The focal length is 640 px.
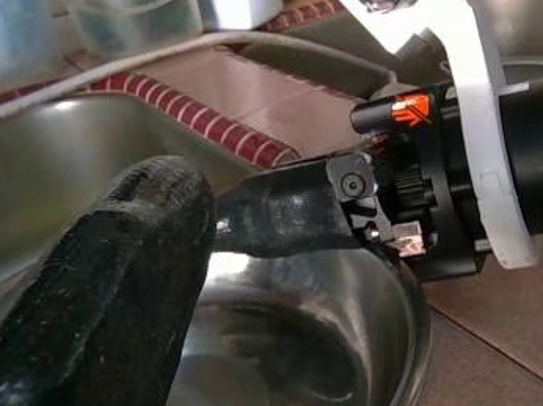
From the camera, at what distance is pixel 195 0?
540 mm

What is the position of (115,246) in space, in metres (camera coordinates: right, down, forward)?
(-0.017, 0.005, 0.075)

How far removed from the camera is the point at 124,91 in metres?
0.512

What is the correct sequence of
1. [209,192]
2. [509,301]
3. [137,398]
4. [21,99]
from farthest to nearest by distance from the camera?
[21,99], [509,301], [209,192], [137,398]

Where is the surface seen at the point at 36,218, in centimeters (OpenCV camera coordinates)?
(-18.9, 1.1, 55.3)

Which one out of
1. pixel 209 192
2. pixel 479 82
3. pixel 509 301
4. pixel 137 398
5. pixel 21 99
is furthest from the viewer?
pixel 21 99

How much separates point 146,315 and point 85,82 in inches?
18.56

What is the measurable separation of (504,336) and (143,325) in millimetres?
148

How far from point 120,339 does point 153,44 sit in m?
0.477

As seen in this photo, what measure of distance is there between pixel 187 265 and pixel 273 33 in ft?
1.797

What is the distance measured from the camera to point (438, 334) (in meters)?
0.202

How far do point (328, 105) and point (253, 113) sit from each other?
0.048 metres

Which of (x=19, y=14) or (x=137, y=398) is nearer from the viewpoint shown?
(x=137, y=398)

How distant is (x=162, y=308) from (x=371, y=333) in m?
0.130

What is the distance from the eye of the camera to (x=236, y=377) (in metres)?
0.210

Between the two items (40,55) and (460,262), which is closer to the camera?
(460,262)

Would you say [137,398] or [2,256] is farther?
[2,256]

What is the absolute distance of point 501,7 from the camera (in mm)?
711

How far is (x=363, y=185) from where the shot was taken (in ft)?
0.594

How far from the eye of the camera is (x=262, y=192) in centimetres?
20.0

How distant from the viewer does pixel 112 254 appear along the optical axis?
2.93 inches

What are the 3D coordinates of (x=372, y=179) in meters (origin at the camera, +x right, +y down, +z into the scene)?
(0.029, -0.007, 0.180)

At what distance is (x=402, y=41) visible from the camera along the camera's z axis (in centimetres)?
18.1
